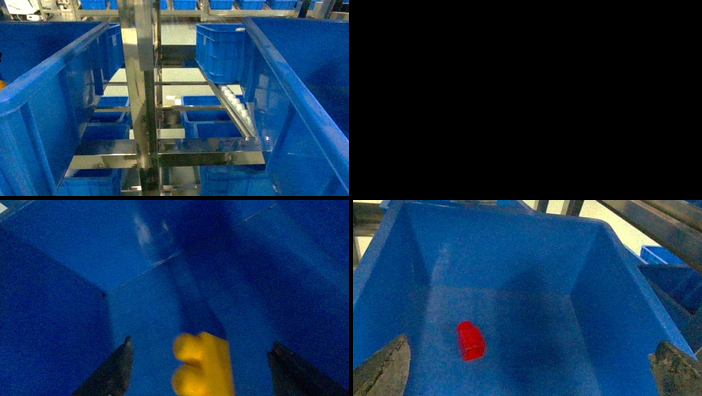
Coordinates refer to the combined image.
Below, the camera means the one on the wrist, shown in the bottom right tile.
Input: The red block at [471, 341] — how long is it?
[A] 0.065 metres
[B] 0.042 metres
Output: A
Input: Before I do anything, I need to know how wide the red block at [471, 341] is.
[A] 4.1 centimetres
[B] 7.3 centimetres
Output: A
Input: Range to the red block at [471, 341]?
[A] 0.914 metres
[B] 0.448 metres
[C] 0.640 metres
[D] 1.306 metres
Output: B
